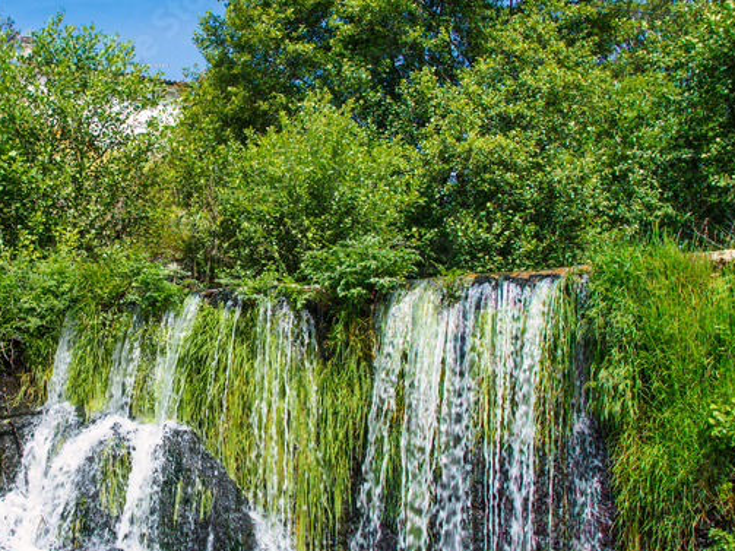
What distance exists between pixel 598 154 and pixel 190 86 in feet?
31.3

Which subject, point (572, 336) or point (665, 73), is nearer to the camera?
point (572, 336)

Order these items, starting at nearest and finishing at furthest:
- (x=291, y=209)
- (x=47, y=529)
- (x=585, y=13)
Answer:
(x=47, y=529) → (x=291, y=209) → (x=585, y=13)

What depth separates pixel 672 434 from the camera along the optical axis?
7564 mm

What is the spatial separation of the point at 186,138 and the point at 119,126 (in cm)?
237

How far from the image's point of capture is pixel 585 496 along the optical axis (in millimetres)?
7802

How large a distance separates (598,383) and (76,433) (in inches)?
204

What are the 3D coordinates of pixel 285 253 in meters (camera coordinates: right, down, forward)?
(-1.15, -0.30, 11.78)

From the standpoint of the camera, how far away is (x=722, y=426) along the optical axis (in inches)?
290

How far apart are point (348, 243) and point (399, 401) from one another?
2.20 m

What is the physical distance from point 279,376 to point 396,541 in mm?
2097

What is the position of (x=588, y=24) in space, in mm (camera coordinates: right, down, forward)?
(4681, -5430, 19994)

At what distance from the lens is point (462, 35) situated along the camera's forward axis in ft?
60.3

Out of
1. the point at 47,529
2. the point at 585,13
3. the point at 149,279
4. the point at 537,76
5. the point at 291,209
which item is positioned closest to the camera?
the point at 47,529

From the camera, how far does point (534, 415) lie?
26.7 ft

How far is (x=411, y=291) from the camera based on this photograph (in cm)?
901

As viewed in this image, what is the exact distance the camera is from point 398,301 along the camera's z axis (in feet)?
29.6

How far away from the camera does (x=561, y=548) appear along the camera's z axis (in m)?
7.67

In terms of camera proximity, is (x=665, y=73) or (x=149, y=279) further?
(x=665, y=73)

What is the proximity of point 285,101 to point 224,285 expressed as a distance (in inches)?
248

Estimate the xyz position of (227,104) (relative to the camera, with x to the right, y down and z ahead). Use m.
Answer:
(-2.88, -3.47, 17.38)

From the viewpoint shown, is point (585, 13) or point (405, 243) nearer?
point (405, 243)

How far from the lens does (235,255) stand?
480 inches
